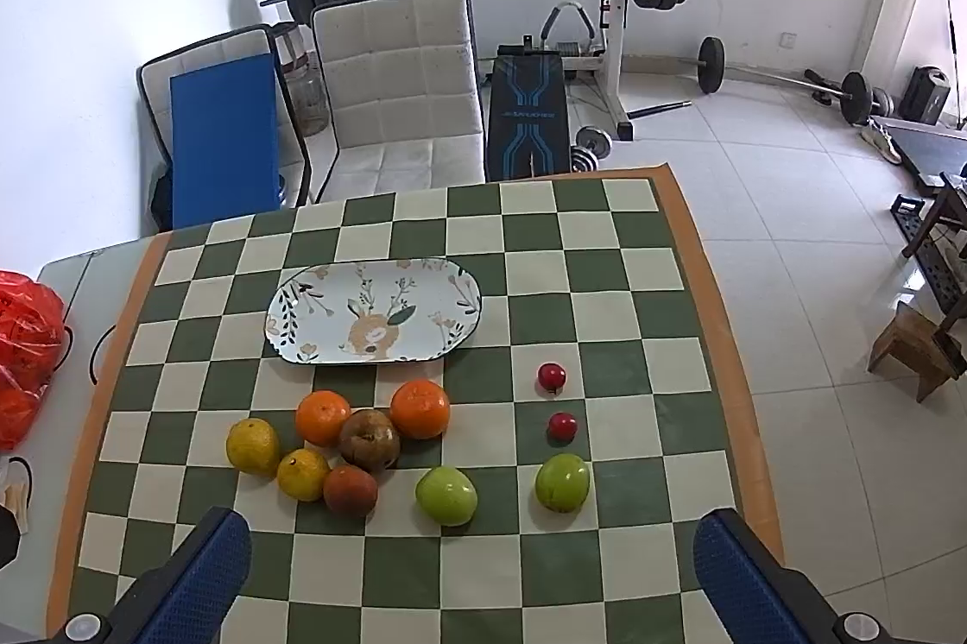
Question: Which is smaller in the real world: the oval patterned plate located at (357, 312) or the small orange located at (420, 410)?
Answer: The small orange.

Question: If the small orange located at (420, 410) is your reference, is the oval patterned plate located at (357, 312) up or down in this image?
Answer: Up.

